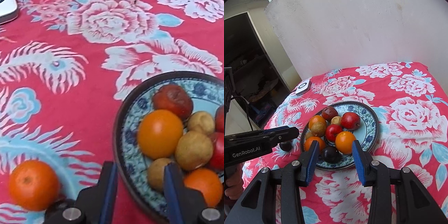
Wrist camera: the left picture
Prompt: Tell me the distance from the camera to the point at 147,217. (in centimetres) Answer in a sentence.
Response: From the viewpoint of this photo, the point at 147,217 is 15.2 cm away.

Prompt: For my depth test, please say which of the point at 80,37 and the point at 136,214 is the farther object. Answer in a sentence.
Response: From the camera's viewpoint, the farther of the point at 80,37 and the point at 136,214 is the point at 80,37.

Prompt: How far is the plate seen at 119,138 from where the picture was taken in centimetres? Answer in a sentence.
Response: From where the picture was taken, the plate seen at 119,138 is about 17.1 cm away.

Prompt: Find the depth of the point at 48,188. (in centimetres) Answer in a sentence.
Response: The point at 48,188 has a depth from the camera of 13.8 cm.

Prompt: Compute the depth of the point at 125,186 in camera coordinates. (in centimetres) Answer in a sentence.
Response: The camera sees the point at 125,186 at a depth of 16.4 cm.

